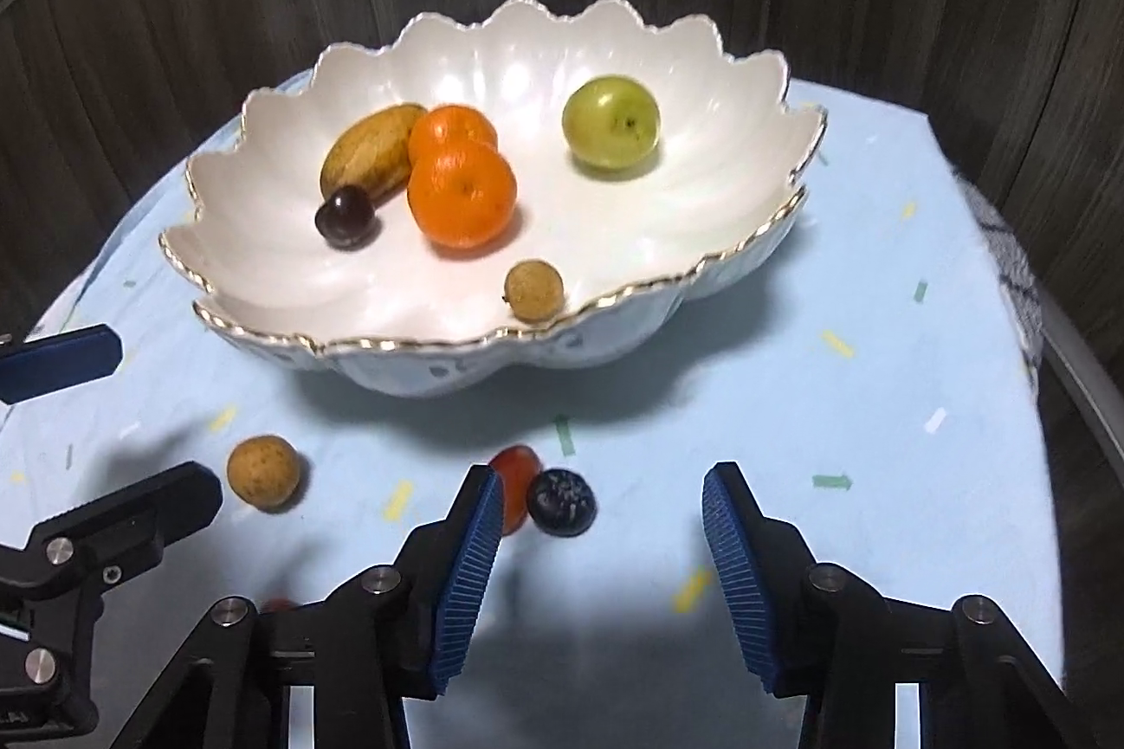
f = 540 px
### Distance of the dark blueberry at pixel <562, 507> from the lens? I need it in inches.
5.8 inches

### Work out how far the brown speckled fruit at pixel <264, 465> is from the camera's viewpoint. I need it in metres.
0.146 metres

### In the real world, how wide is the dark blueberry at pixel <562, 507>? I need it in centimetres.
2.0 centimetres

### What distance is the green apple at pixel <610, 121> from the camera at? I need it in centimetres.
23.5 centimetres

